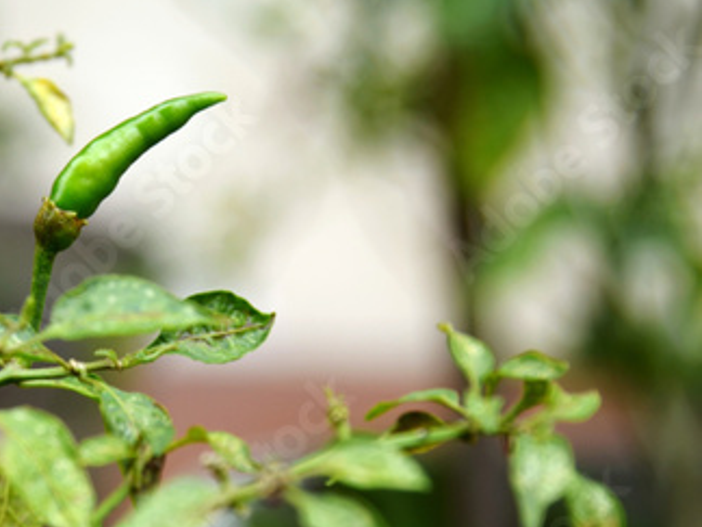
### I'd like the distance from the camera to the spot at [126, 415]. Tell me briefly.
The spot at [126, 415] sits 30.0cm from the camera.

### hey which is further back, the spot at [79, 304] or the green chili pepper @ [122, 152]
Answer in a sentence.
Of the spot at [79, 304] and the green chili pepper @ [122, 152], the one farther from the camera is the green chili pepper @ [122, 152].

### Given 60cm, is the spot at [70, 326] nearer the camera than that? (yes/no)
Yes.

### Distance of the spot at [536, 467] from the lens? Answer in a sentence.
From the viewpoint of this photo, the spot at [536, 467] is 28.4cm away.

